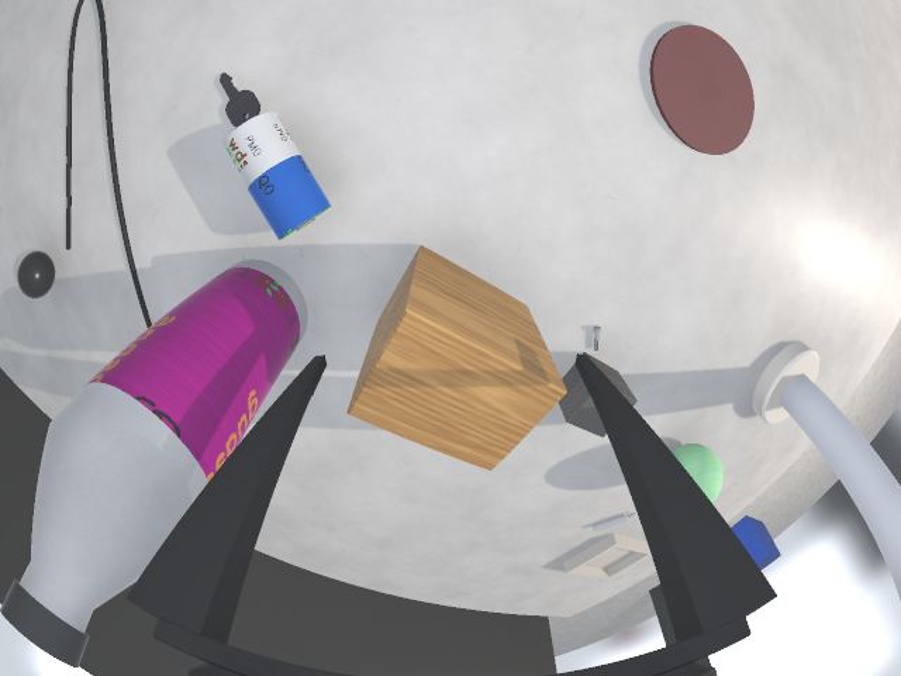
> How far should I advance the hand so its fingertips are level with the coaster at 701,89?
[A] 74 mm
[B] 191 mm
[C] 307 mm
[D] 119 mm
[A]
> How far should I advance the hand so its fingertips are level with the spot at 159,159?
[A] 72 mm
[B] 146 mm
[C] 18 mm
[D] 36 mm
[A]
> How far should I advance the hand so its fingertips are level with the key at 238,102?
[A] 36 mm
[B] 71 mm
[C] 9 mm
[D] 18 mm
[B]
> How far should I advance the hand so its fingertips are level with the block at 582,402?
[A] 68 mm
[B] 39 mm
[B]
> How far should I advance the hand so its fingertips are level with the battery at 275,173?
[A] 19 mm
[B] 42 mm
[B]
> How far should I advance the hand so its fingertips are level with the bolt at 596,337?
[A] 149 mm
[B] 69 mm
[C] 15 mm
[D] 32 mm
[B]
